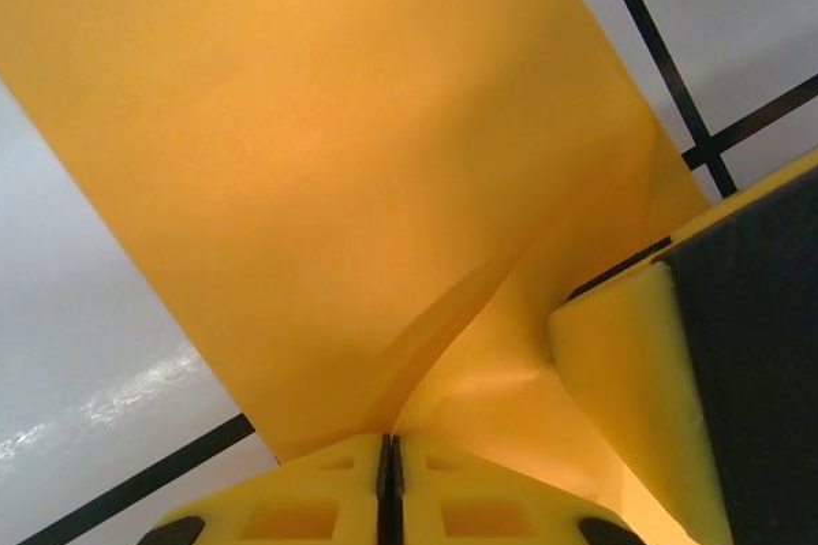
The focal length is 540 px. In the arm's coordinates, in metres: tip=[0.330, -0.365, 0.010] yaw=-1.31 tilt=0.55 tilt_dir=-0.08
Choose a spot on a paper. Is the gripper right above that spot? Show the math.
Paper: at (347, 164)
Spot straight below the gripper: (390, 456)
Gap right in the image ≈ -0.008 m
Gap up in the image ≈ 0.051 m
Image right, in the arm's axes = (cos(yaw), sin(yaw)) = (cos(-1.31), sin(-1.31)) = (0.258, -0.966)
Image up, in the arm's axes = (-sin(yaw), cos(yaw)) = (0.966, 0.258)
Move = gap right * image right + gap up * image up = -0.008 * (0.258, -0.966) + 0.051 * (0.966, 0.258) = (0.047, 0.021) m
Goal = tip + move = (0.330, -0.365) + (0.047, 0.021) = (0.377, -0.344) m
Distance to move = sqrt(0.047^2 + 0.021^2) = 0.051 m
Lined up (within 0.02 m)? 0.051 >= 0.02, so no
